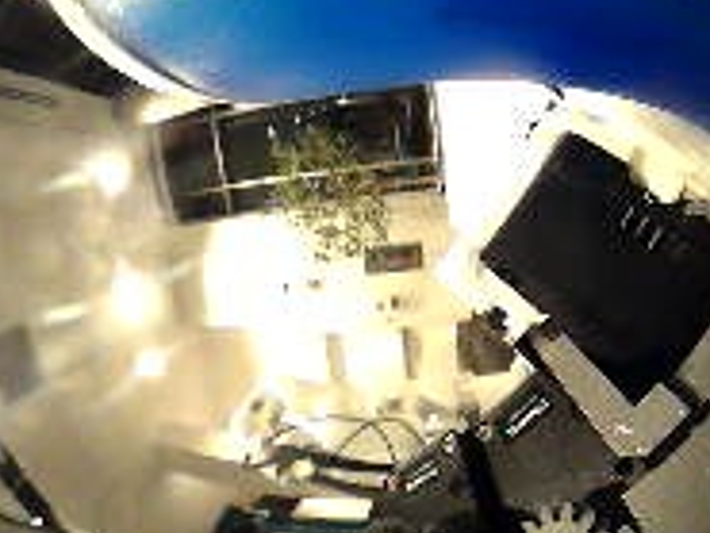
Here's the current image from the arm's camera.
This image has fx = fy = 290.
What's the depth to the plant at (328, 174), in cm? About 241.8 centimetres.
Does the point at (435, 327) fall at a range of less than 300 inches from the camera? Yes.
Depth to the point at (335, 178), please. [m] About 2.428 metres.
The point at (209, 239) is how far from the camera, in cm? About 344.9 centimetres.
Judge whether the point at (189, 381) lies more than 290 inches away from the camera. No.
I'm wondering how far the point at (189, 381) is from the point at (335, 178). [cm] About 326.9 centimetres.
